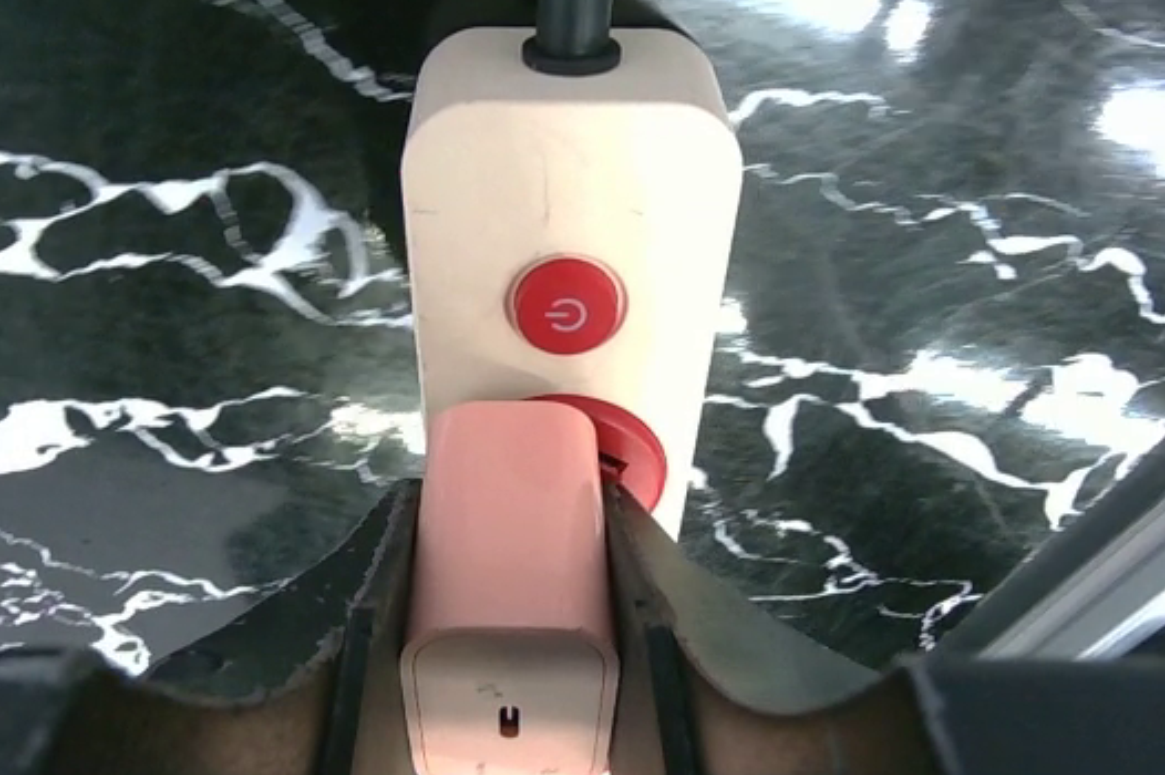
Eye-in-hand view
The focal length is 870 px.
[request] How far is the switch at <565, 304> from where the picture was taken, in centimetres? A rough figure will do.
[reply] About 13 cm from the camera.
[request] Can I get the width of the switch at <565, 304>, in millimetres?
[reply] About 16 mm.
